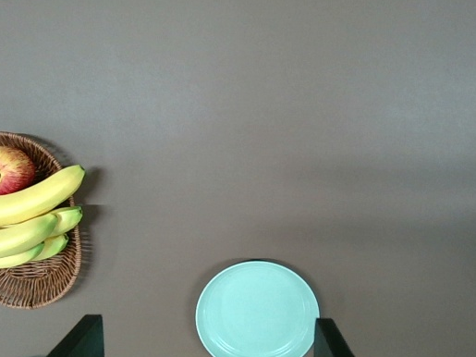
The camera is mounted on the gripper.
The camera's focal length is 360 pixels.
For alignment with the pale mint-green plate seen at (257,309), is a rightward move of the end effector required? yes
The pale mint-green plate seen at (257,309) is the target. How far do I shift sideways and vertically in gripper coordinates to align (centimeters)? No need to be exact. right: 5 cm; down: 15 cm
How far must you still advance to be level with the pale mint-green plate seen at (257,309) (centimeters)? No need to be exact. approximately 42 cm
